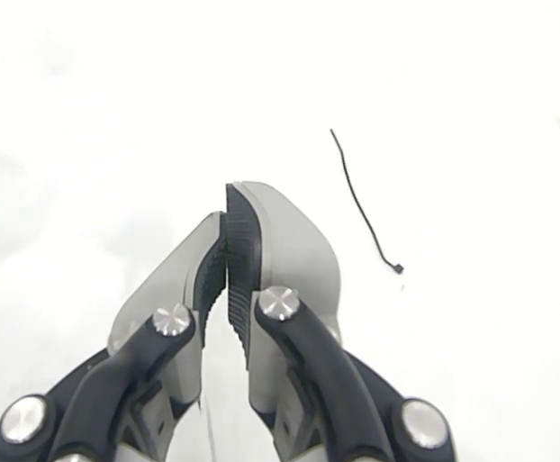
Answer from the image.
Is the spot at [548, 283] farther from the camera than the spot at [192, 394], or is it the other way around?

the spot at [548, 283]

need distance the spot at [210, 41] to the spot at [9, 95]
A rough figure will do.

160 mm

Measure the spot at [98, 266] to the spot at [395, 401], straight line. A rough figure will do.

204 mm

